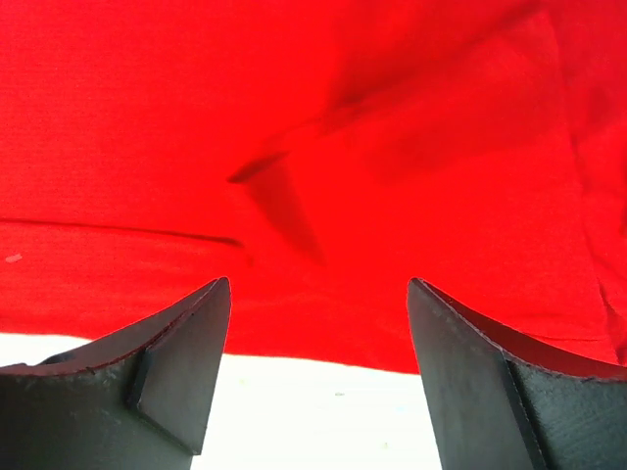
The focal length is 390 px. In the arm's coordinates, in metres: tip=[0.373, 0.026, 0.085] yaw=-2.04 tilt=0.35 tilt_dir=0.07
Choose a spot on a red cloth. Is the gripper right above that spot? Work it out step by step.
Red cloth: pixel (325, 152)
Going straight down, the gripper lands at: (345, 200)
Gap right in the picture ≈ -0.010 m
Gap up in the picture ≈ 0.027 m
Picture right, in the arm's axes = (cos(yaw), sin(yaw)) = (cos(-2.04), sin(-2.04)) = (-0.452, -0.892)
Picture up, in the arm's axes = (-sin(yaw), cos(yaw)) = (0.892, -0.452)
Move = gap right × picture right + gap up × picture up = -0.010 × (-0.452, -0.892) + 0.027 × (0.892, -0.452) = (0.029, -0.003) m
Goal = tip + move = (0.373, 0.026) + (0.029, -0.003) = (0.402, 0.023) m
Distance to move = √(0.029² + (-0.003)²) = 0.029 m
Lined up (within 0.02 m)? 0.029 ≥ 0.02, so no
